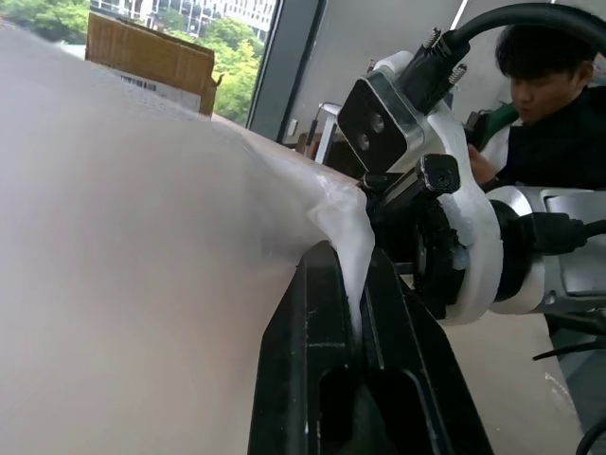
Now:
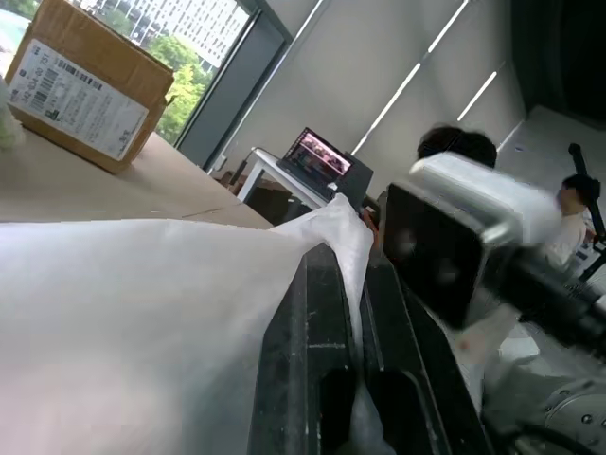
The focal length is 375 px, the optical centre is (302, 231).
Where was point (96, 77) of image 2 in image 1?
[149, 79]
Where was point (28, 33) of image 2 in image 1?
[87, 58]
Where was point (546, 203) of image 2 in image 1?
moved
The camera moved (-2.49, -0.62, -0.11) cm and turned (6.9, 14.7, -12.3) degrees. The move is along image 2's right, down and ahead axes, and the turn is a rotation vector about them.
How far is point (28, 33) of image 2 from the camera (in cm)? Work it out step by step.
Same point in image 1: (87, 58)
Lens distortion: small
With the camera's turn undone = (87, 58) rotated by (-6.9, -14.7, 12.3) degrees = (1, 26)
Disparity in x = 1 − 28 = -27 px
Pixels from centre = 1 − 302 = -301 px
Depth = (focal length × move right − pixels from centre × move ahead) / disparity = (375 × (-2.49) − (-301) × (-0.11)) / (-27) = (-933.75 − 33.11) / (-27) = -966.86 / (-27) = 35.8 cm
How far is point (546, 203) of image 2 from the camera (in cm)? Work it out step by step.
Same point in image 1: it moved, so can't triangulate
Depth ≈ 9.2 cm
